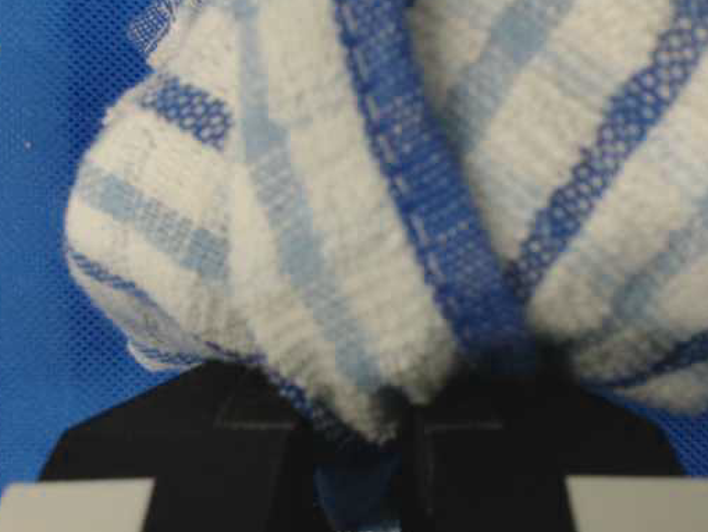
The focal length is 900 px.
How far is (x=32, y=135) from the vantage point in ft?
0.558

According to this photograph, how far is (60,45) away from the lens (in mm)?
168

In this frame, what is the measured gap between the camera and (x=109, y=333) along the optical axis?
17.4 cm

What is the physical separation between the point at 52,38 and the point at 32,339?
5.7cm

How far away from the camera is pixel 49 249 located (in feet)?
0.565

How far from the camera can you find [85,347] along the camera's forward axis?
0.174m

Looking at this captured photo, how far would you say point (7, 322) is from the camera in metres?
0.175

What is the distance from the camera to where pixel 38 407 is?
0.578ft

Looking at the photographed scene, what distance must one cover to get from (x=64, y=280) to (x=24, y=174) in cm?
2.1

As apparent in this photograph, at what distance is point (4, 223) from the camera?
0.172 meters

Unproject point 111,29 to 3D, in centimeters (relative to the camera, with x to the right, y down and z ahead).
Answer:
(-4.5, -4.3, 16.7)

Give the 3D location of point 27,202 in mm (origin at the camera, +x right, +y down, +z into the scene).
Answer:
(-61, -12, 171)

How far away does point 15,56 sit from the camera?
169mm

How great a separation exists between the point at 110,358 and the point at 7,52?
6.1 centimetres

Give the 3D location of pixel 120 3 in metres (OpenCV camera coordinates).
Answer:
(-0.043, -0.048, 0.167)
